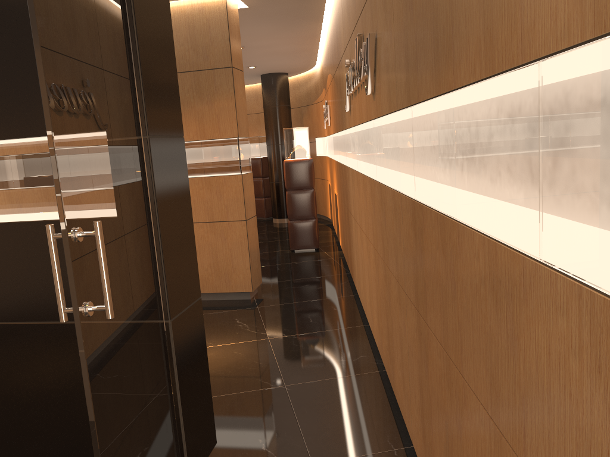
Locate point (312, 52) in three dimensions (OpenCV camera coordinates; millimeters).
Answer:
(131, -3099, 9301)

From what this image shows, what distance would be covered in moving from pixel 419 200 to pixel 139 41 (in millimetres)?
1421

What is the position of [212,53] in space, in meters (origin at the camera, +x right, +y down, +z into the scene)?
(-0.99, -1.88, 5.67)

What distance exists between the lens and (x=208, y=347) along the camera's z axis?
4.72m

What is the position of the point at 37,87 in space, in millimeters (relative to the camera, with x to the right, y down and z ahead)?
(-1242, -658, 2456)

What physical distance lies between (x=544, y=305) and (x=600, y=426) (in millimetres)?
256

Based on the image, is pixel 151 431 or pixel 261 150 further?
pixel 261 150

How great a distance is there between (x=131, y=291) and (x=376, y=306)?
2.30 m

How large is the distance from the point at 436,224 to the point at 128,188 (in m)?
1.24

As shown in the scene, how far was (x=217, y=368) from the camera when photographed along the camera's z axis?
424cm

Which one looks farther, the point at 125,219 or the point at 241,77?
the point at 241,77

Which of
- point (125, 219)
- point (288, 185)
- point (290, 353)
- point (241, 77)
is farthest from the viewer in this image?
point (288, 185)

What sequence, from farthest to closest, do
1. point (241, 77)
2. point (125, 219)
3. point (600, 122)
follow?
1. point (241, 77)
2. point (125, 219)
3. point (600, 122)

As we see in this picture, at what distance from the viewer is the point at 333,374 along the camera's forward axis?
3.98 meters

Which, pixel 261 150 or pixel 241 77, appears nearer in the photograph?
pixel 241 77

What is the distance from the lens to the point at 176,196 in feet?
8.72

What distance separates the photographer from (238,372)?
4.15m

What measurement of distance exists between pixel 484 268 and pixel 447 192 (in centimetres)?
42

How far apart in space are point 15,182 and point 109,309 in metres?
1.27

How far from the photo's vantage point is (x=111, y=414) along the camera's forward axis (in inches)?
71.6

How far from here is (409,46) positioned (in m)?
2.18

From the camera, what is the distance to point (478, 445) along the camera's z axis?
5.27 ft

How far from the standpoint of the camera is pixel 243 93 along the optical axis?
5991mm
